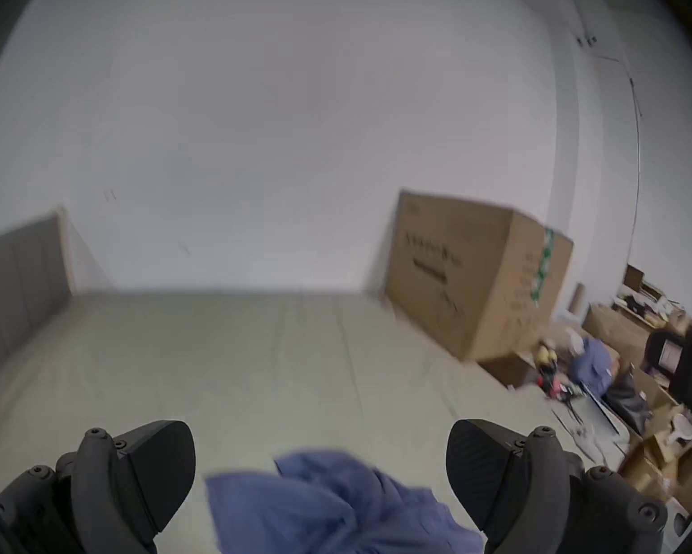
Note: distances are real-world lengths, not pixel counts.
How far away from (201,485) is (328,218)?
1006mm

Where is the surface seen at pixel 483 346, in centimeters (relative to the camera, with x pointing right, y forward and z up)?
(46.2, 75.1, -21.9)

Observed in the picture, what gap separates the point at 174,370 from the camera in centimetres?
48.6

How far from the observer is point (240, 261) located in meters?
0.991

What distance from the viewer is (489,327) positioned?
2.386ft

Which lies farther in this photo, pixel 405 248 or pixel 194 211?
pixel 405 248

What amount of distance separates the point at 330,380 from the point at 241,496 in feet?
1.138

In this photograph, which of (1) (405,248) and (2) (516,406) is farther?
(1) (405,248)

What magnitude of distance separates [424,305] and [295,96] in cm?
97.9

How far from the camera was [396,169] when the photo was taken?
110.2 centimetres

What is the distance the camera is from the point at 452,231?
0.850 metres

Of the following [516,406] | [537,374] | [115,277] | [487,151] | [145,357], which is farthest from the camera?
[487,151]

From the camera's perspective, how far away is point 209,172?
83.3 centimetres

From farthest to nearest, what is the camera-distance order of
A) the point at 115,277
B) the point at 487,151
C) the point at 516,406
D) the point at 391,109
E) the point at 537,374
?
the point at 487,151, the point at 391,109, the point at 115,277, the point at 537,374, the point at 516,406

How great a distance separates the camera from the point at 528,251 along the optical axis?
680mm

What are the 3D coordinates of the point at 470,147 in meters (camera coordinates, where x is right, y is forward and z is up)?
(0.688, 1.189, 0.718)

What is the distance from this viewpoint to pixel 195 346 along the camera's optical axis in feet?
1.940

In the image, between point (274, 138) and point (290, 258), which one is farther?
point (290, 258)

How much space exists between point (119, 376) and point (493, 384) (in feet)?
3.382

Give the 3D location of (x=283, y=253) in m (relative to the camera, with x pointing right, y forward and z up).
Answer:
(-0.262, 1.048, 0.100)

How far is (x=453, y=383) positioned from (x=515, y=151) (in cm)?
153.1

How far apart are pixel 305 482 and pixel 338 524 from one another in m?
0.095

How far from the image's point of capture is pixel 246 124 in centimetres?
82.0
